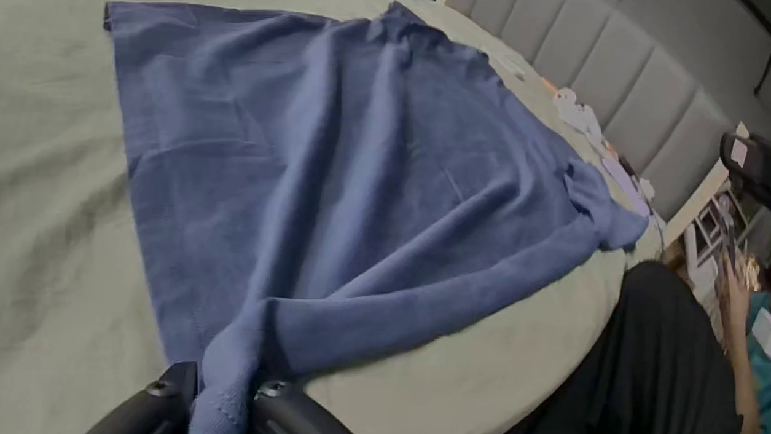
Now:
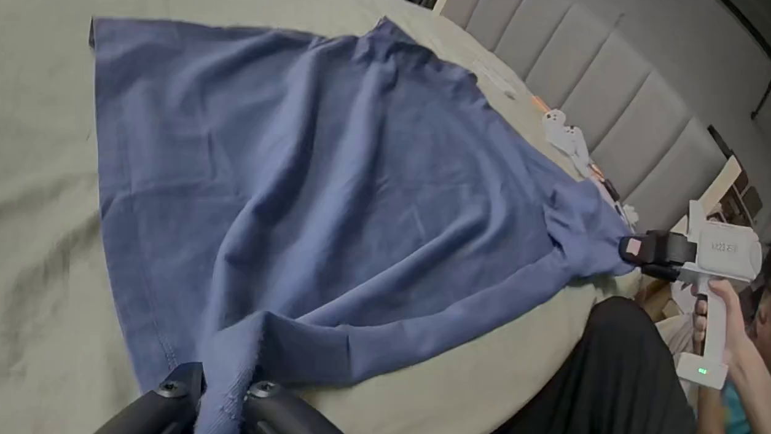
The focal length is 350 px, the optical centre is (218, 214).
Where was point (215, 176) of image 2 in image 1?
[248, 137]
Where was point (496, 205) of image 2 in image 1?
[523, 172]
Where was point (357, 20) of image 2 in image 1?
[365, 7]
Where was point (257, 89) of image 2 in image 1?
[278, 64]
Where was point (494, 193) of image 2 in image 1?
[520, 161]
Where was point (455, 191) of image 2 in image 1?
[484, 158]
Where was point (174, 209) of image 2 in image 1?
[206, 167]
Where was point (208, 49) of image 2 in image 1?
[225, 29]
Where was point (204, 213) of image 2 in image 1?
[239, 170]
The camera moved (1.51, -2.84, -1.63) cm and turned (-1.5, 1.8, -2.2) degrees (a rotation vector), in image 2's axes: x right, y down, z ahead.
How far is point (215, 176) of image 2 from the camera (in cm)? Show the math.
Match in image 1: (248, 137)
Lens distortion: small
Corrected for the turn = (248, 137) rotated by (1.5, -1.8, 2.2) degrees = (240, 129)
Disparity in y = 129 - 176 = -47 px
Pixels from centre = 129 - 214 = -85 px
Depth = (focal length * move down - pixels from centre * move ahead) / disparity = (350 * (-2.84) - (-85) * (-1.63)) / (-47) = (-994 - 138.55) / (-47) = -1132.55 / (-47) = 24.1 cm
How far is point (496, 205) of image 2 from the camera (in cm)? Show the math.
Match in image 1: (523, 172)
Lens distortion: too large to triangulate
Depth: about 29.6 cm
